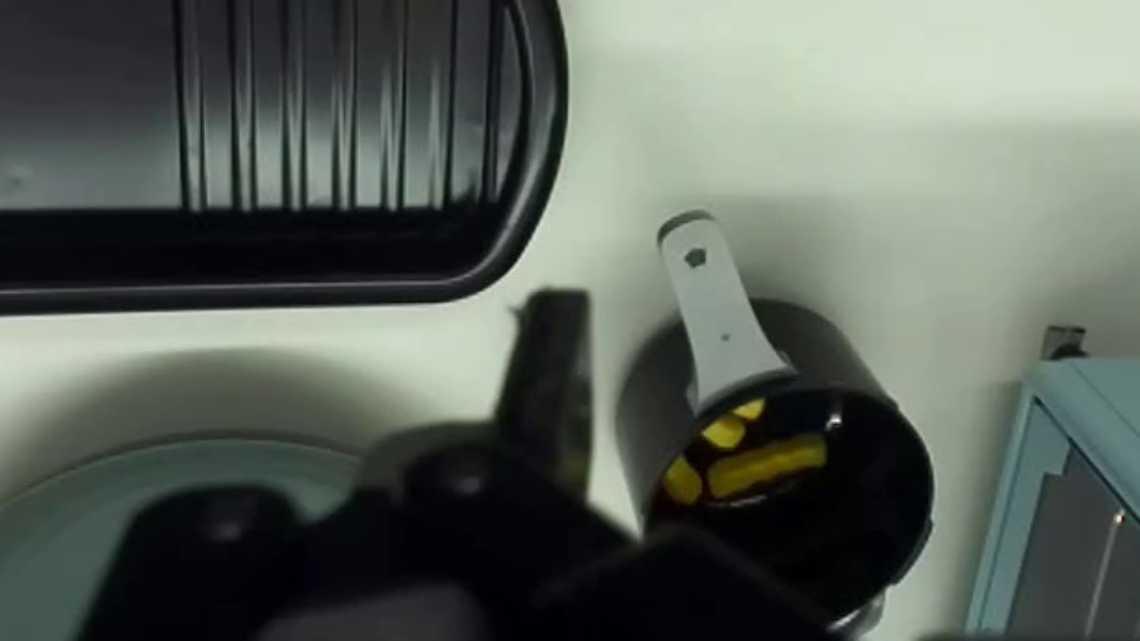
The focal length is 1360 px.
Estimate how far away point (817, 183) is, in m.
0.547
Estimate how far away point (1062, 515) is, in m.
0.554
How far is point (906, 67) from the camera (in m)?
0.535
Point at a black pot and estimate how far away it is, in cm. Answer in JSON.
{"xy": [773, 452], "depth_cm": 51.9}
